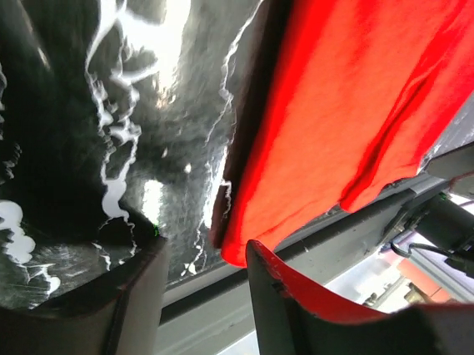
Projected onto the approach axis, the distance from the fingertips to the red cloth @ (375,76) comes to 6.5cm.
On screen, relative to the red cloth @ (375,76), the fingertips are lower.
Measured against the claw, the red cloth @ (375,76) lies right.
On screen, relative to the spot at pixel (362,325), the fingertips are higher.
